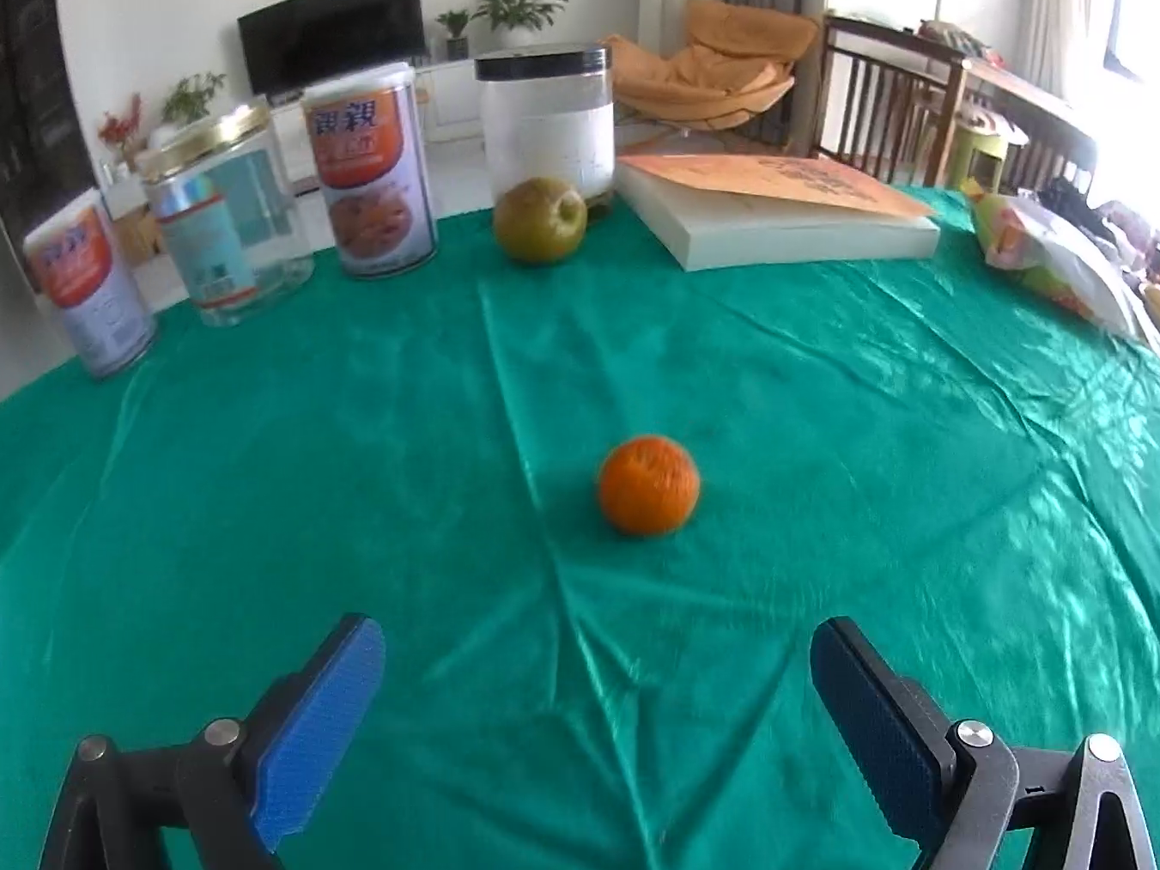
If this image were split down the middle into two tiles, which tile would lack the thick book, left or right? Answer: left
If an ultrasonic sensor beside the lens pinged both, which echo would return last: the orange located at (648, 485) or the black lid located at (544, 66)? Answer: the black lid
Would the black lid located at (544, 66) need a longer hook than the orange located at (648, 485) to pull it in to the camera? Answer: yes
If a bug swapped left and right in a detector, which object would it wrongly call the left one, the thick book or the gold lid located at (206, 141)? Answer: the thick book
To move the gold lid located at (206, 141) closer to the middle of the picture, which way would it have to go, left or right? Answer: right
